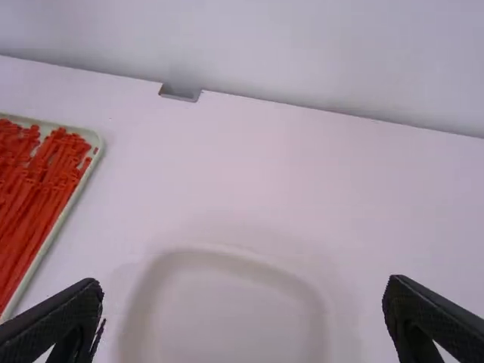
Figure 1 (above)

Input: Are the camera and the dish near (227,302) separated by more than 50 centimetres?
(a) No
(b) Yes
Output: a
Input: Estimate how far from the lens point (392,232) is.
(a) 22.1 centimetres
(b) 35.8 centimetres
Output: b
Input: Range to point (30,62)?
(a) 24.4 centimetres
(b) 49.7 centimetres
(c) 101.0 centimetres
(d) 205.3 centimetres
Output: b
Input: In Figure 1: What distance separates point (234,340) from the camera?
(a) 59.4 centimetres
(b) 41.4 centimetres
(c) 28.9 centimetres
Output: c
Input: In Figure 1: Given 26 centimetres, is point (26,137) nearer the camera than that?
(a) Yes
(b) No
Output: b
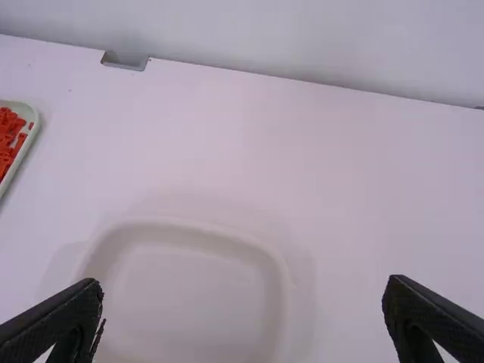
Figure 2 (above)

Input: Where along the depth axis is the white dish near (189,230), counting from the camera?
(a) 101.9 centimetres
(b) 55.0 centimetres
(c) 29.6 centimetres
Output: c
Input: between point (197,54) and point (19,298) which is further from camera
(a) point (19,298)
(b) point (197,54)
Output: b
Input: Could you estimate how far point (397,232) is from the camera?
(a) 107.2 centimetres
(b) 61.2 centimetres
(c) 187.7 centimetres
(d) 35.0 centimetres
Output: d
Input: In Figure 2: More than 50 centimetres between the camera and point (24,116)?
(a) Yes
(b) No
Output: b
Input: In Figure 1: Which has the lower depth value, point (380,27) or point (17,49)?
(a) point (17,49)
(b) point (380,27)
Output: b
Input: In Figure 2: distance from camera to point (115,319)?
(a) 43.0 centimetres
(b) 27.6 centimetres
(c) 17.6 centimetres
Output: b
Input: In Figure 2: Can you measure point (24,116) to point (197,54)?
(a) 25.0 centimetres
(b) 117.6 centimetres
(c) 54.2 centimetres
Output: a
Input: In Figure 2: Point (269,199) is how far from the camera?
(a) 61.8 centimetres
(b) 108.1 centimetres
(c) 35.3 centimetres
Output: c
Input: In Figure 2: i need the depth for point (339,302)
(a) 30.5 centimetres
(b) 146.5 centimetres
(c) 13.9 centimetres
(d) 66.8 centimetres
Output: a
